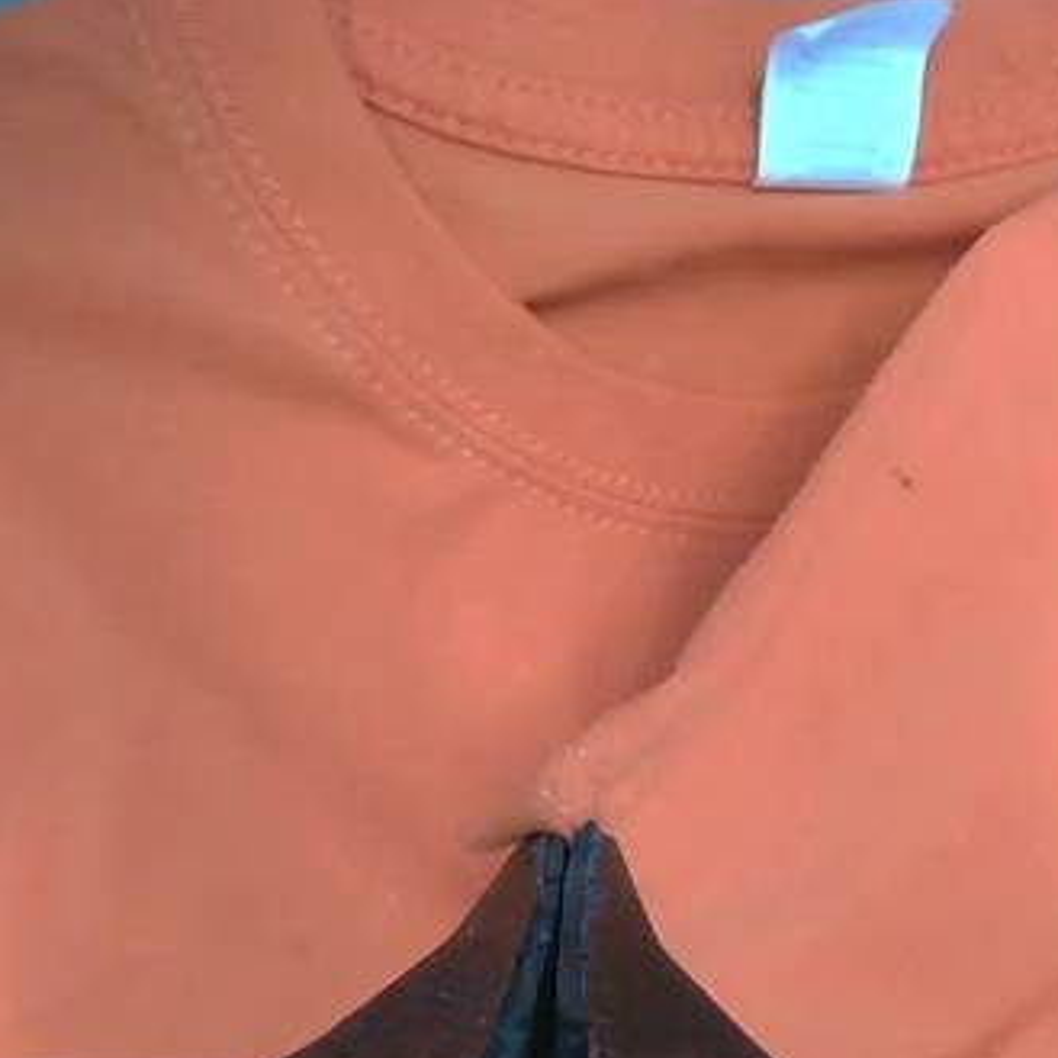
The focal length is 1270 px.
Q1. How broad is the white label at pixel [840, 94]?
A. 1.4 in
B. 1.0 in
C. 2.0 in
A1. B

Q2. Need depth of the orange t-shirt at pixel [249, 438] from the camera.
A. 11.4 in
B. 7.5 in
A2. B

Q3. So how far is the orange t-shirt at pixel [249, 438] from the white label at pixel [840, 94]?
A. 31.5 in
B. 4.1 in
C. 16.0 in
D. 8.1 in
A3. B

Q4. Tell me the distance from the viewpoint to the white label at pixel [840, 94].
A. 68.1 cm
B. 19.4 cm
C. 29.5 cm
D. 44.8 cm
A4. B

